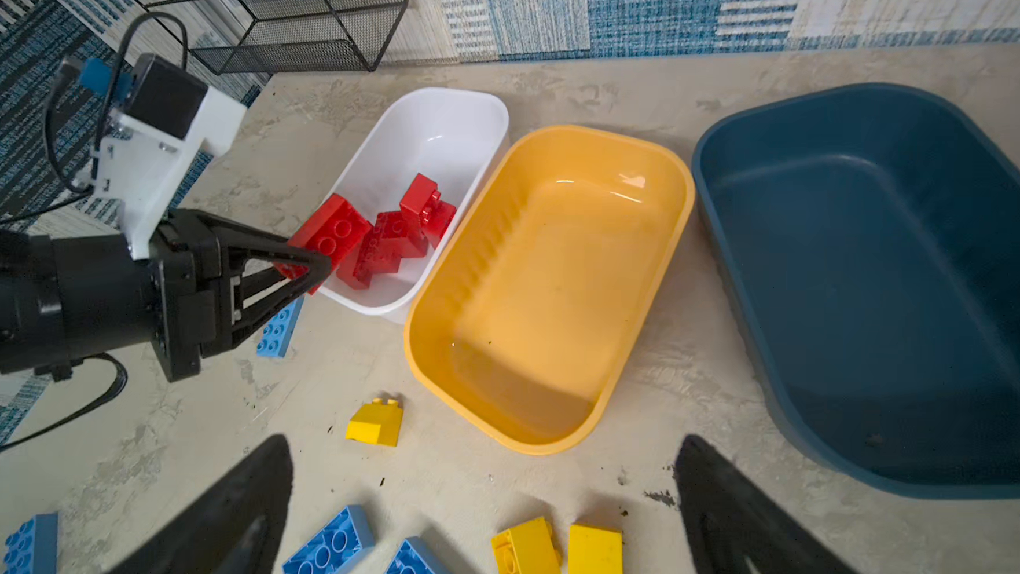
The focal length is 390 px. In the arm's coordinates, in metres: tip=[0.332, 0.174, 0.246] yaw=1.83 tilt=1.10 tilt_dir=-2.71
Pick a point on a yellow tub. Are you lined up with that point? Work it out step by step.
Yellow tub: pixel (531, 304)
Spot straight below the gripper: (583, 506)
Offset right in the image: about -0.023 m
Offset up in the image: about 0.145 m
Image right, in the arm's axes = (cos(yaw), sin(yaw)) = (cos(1.83), sin(1.83)) = (-0.256, 0.967)
Image up, in the arm's axes = (-sin(yaw), cos(yaw)) = (-0.967, -0.256)
Move = offset right * image right + offset up * image up = -0.023 * (-0.256, 0.967) + 0.145 * (-0.967, -0.256) = (-0.134, -0.059) m
Target = tip + move = (0.332, 0.174) + (-0.134, -0.059) = (0.198, 0.115) m
Distance to move = sqrt((-0.134)^2 + (-0.059)^2) = 0.146 m
Lined up (within 0.02 m)? 0.146 >= 0.02, so no
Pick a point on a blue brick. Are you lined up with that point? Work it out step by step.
Blue brick: pixel (319, 565)
Spot straight below the gripper: (583, 506)
Offset right in the image: about -0.195 m
Offset up in the image: about -0.031 m
Image right, in the arm's axes = (cos(yaw), sin(yaw)) = (cos(1.83), sin(1.83)) = (-0.256, 0.967)
Image up, in the arm's axes = (-sin(yaw), cos(yaw)) = (-0.967, -0.256)
Move = offset right * image right + offset up * image up = -0.195 * (-0.256, 0.967) + (-0.031) * (-0.967, -0.256) = (0.080, -0.181) m
Target = tip + move = (0.332, 0.174) + (0.080, -0.181) = (0.412, -0.007) m
Distance to move = sqrt(0.080^2 + (-0.181)^2) = 0.198 m
Lined up (within 0.02 m)? 0.198 >= 0.02, so no
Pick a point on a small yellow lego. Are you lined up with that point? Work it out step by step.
Small yellow lego: pixel (377, 423)
Spot straight below the gripper: (583, 506)
Offset right in the image: about -0.154 m
Offset up in the image: about 0.056 m
Image right, in the arm's axes = (cos(yaw), sin(yaw)) = (cos(1.83), sin(1.83)) = (-0.256, 0.967)
Image up, in the arm's axes = (-sin(yaw), cos(yaw)) = (-0.967, -0.256)
Move = offset right * image right + offset up * image up = -0.154 * (-0.256, 0.967) + 0.056 * (-0.967, -0.256) = (-0.015, -0.163) m
Target = tip + move = (0.332, 0.174) + (-0.015, -0.163) = (0.317, 0.011) m
Distance to move = sqrt((-0.015)^2 + (-0.163)^2) = 0.164 m
Lined up (within 0.02 m)? 0.164 >= 0.02, so no
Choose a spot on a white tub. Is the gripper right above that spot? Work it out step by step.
White tub: pixel (439, 135)
Spot straight below the gripper: (583, 506)
Offset right in the image: about -0.119 m
Offset up in the image: about 0.370 m
Image right, in the arm's axes = (cos(yaw), sin(yaw)) = (cos(1.83), sin(1.83)) = (-0.256, 0.967)
Image up, in the arm's axes = (-sin(yaw), cos(yaw)) = (-0.967, -0.256)
Move = offset right * image right + offset up * image up = -0.119 * (-0.256, 0.967) + 0.370 * (-0.967, -0.256) = (-0.327, -0.210) m
Target = tip + move = (0.332, 0.174) + (-0.327, -0.210) = (0.005, -0.036) m
Distance to move = sqrt((-0.327)^2 + (-0.210)^2) = 0.389 m
Lined up (within 0.02 m)? 0.389 >= 0.02, so no
